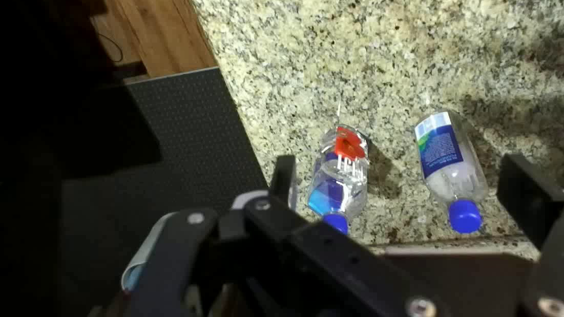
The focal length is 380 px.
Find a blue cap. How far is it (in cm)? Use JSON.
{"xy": [464, 215], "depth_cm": 37.7}
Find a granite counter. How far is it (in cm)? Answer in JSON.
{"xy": [359, 24], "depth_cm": 46.0}
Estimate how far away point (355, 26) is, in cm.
46.2
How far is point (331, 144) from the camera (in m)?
0.50
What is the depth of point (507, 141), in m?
0.53
